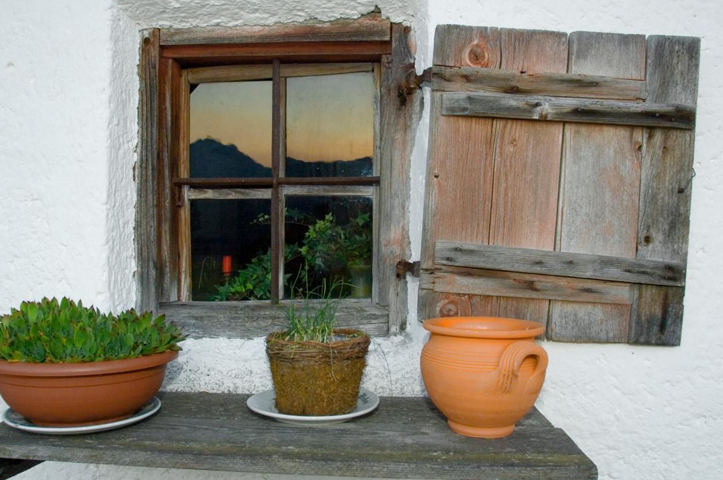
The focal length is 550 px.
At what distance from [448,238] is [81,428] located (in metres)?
0.96

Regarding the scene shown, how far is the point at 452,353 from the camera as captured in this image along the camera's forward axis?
3.94 ft

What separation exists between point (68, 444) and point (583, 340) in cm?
124

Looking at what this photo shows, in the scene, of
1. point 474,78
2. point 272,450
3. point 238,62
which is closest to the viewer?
point 272,450

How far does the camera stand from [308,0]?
152 cm

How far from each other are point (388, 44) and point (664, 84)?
29.0 inches

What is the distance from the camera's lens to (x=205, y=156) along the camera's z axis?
1.73 metres

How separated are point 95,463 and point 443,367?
83 centimetres

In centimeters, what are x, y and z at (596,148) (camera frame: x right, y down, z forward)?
(60, -23, 143)

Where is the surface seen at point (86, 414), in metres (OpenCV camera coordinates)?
(-0.60, 0.38, 1.18)

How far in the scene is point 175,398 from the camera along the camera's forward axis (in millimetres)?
1465

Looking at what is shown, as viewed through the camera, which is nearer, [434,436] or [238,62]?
[434,436]

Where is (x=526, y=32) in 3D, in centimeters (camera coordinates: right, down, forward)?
(42, -53, 144)

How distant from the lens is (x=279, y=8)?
155 cm

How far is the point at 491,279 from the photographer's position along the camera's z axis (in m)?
1.42

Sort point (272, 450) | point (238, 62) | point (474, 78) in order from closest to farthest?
1. point (272, 450)
2. point (474, 78)
3. point (238, 62)

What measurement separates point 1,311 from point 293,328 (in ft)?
2.70

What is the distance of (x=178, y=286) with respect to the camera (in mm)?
1702

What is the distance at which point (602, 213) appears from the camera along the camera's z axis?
1.43m

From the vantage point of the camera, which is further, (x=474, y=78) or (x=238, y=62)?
(x=238, y=62)

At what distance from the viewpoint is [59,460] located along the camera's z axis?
1.16m

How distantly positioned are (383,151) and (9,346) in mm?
1046

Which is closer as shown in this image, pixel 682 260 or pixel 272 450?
pixel 272 450
